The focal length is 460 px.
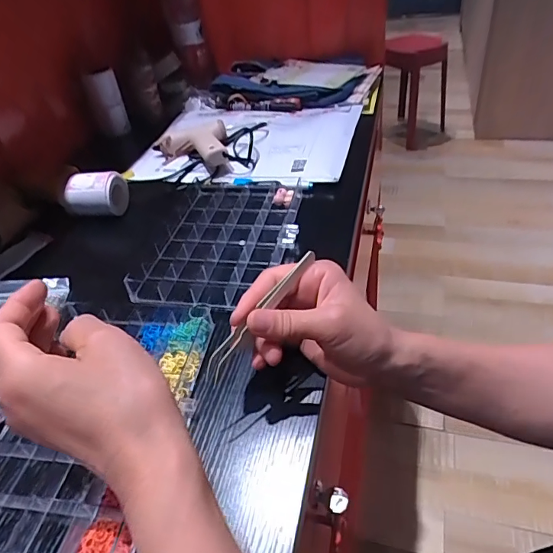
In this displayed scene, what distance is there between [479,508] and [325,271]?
0.885 meters

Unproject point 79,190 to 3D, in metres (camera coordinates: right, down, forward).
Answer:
(-0.232, -0.101, 0.542)

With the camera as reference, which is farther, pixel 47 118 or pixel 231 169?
pixel 47 118

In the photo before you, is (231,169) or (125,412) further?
(231,169)

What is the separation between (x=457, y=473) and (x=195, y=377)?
0.869 meters

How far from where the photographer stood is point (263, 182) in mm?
570

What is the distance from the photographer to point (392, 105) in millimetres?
2045

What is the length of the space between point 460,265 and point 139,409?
1394 mm

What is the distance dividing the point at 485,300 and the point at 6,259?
1242 mm

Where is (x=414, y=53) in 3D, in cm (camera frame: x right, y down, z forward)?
(50.7, -82.2, 168.8)

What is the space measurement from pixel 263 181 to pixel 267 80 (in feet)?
1.016

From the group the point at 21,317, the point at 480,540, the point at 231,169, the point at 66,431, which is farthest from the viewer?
the point at 480,540

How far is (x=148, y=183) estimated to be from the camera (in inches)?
24.18

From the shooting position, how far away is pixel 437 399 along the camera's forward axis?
1.197 ft

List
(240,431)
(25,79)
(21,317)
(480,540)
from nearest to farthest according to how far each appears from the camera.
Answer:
(21,317) < (240,431) < (25,79) < (480,540)

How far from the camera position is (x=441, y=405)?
371mm

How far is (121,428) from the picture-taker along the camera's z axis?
22.2 centimetres

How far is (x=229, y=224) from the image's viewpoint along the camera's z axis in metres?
0.526

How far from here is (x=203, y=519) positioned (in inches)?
8.28

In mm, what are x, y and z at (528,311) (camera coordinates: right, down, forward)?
(722, 100, 1317)

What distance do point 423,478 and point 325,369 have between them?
32.20 inches

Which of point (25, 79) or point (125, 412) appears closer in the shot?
point (125, 412)

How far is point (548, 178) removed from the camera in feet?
5.629
